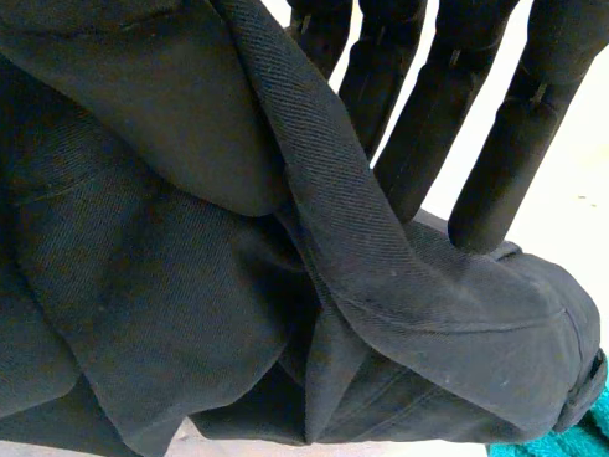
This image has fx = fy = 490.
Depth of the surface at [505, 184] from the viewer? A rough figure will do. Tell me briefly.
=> About 0.12 m.
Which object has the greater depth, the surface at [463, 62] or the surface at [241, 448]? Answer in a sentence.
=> The more distant is the surface at [241, 448].
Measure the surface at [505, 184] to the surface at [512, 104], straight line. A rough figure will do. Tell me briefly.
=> roughly 0.02 m
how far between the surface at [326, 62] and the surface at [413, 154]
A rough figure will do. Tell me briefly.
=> Straight line: 0.03 m.
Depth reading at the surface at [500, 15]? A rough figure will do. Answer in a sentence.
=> It's about 0.12 m away.
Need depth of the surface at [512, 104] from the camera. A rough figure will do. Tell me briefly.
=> Somewhere near 0.12 m.
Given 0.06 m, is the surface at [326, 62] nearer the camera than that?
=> no
